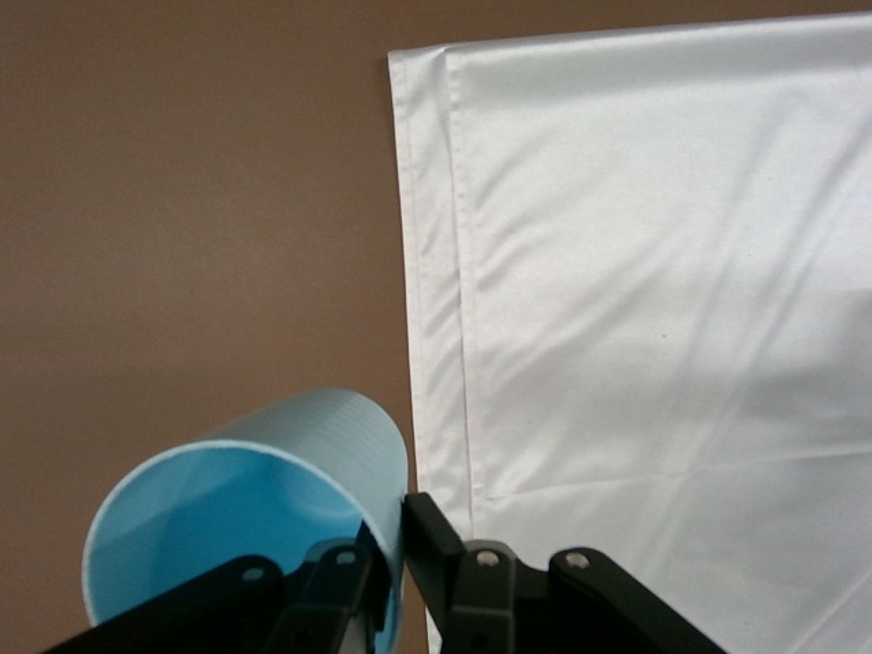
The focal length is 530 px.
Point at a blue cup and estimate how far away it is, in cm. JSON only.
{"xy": [289, 477], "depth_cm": 21.2}
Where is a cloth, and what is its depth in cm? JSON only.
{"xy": [636, 207], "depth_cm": 40.5}
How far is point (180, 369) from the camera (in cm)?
41.8
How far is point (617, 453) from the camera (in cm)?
42.7
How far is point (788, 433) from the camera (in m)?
0.427
